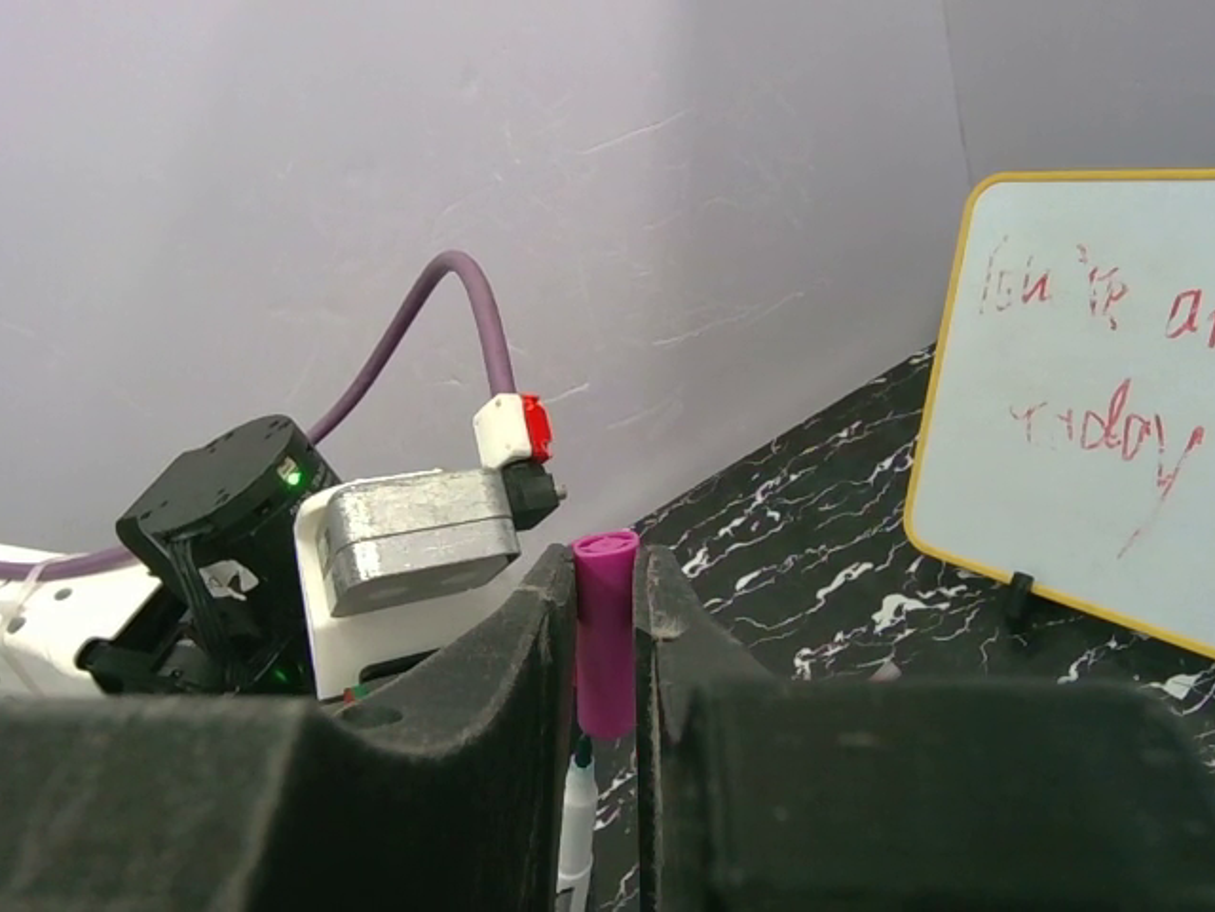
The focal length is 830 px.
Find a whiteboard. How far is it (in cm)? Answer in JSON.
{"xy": [1187, 437], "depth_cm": 48.8}
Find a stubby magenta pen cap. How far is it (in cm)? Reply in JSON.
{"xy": [604, 551], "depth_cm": 14.4}
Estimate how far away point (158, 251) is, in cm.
59.8
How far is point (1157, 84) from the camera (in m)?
0.60
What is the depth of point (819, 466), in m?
0.78
